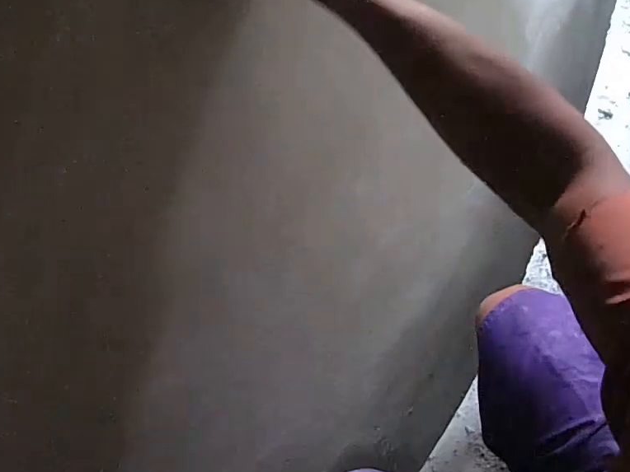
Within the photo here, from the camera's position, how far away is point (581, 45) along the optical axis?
120.5cm

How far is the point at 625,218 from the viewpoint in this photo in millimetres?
252

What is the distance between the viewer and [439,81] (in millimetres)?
360

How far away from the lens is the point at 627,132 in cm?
86.1

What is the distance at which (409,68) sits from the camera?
14.50 inches

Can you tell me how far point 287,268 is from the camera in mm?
627

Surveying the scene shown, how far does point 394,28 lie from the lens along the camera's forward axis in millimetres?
354

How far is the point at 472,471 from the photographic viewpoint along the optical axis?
79.3cm

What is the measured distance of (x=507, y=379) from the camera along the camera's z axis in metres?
0.589
